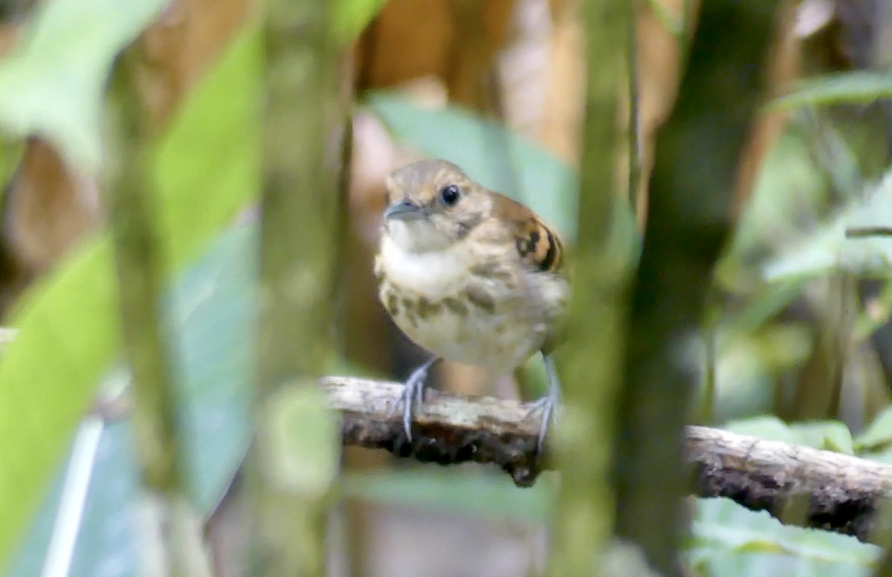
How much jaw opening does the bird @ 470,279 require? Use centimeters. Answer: ~5.3cm
